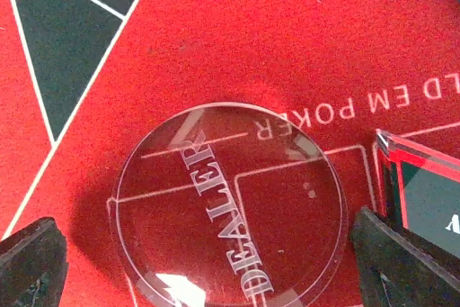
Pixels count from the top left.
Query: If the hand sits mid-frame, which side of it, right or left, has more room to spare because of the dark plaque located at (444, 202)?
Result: left
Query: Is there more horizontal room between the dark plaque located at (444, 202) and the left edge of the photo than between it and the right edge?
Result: yes
